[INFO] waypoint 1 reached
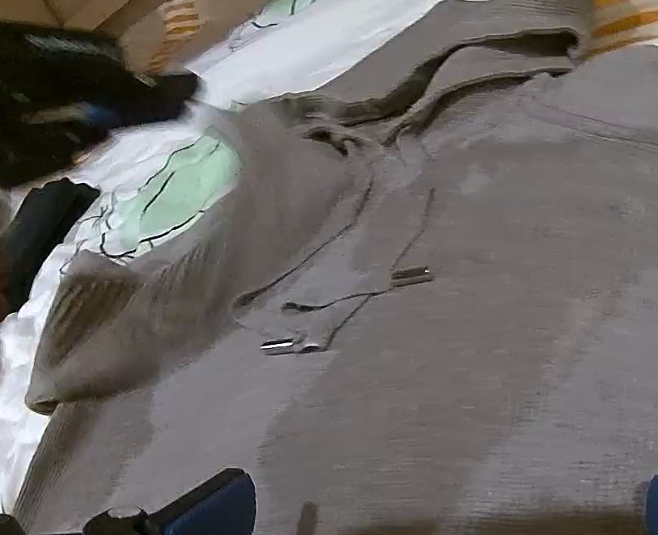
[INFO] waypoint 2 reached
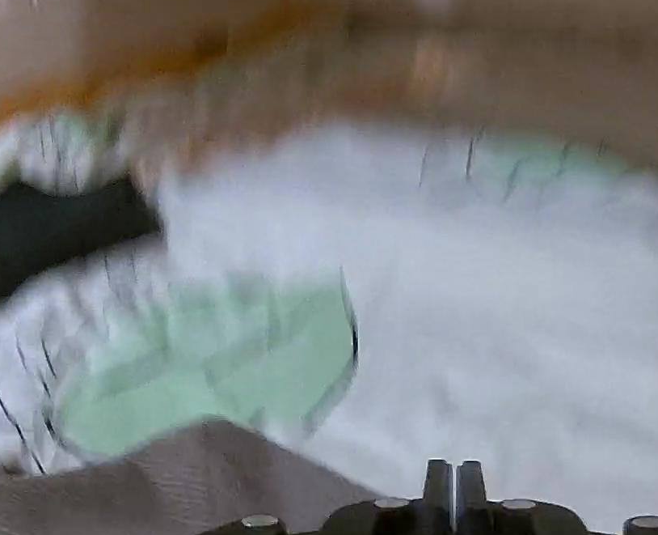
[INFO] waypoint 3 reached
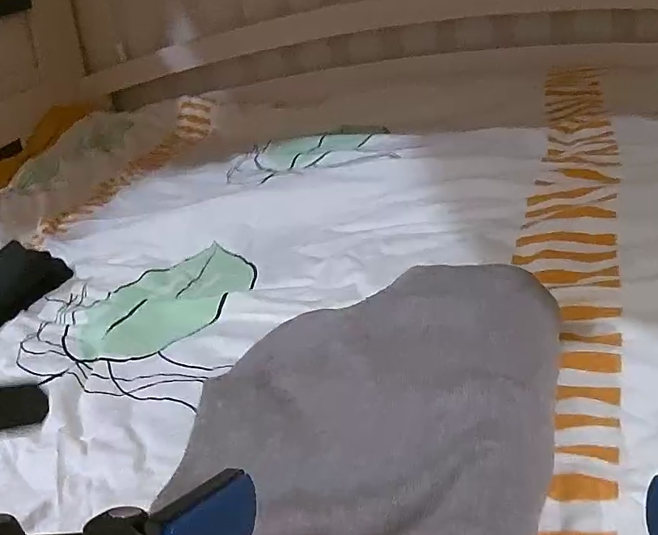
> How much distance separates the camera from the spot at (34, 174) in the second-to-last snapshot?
800 mm
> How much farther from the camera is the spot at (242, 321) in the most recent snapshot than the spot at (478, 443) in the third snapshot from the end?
374 mm
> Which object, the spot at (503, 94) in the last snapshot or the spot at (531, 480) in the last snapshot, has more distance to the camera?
the spot at (503, 94) in the last snapshot
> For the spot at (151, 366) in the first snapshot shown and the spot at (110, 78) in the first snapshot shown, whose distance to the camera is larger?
the spot at (151, 366) in the first snapshot shown
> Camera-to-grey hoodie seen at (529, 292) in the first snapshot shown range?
219 mm
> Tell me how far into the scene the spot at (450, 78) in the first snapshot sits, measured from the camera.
347 mm
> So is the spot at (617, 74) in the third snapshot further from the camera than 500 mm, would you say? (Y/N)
Y
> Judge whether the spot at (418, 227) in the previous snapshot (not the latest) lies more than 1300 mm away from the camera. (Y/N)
N
